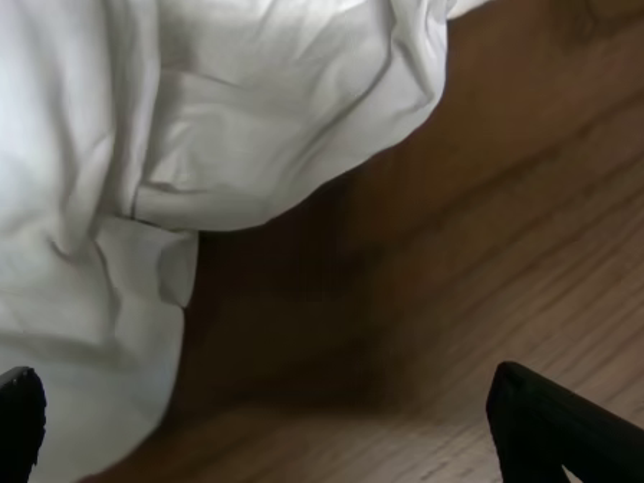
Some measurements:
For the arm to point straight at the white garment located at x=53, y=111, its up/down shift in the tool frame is 35 mm up.
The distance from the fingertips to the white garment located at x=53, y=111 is 128 mm.
